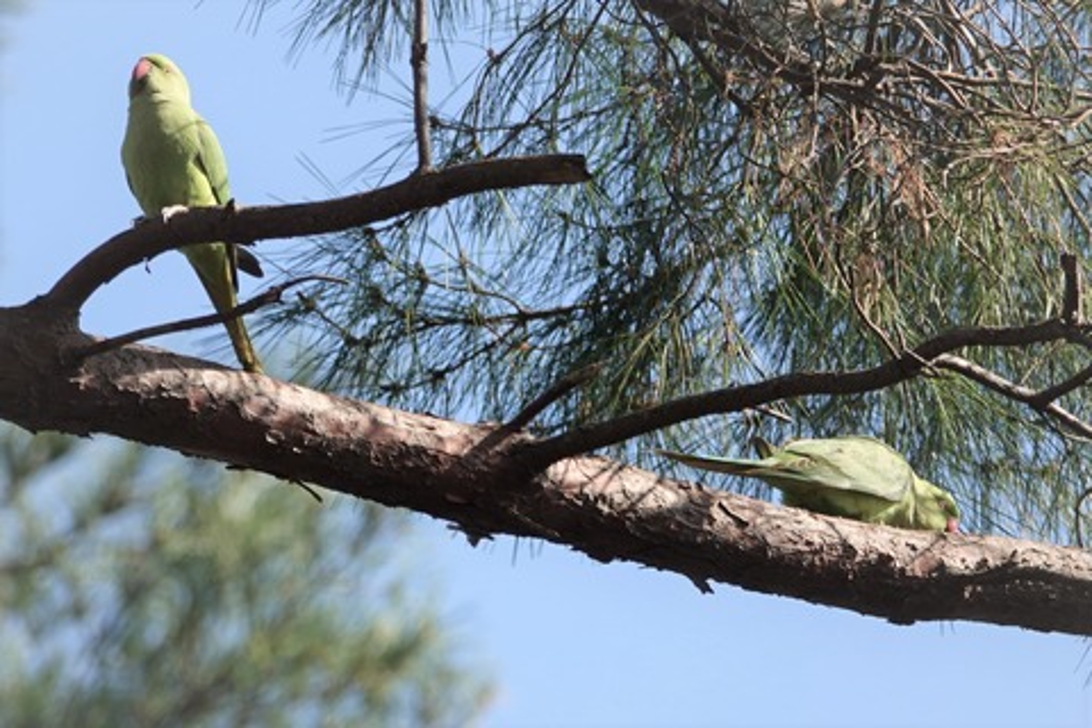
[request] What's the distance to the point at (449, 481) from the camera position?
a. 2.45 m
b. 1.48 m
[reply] a. 2.45 m
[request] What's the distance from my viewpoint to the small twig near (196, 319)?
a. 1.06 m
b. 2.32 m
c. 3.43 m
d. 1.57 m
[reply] b. 2.32 m
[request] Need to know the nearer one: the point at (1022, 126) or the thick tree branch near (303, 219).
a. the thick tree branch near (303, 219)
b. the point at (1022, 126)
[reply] a. the thick tree branch near (303, 219)
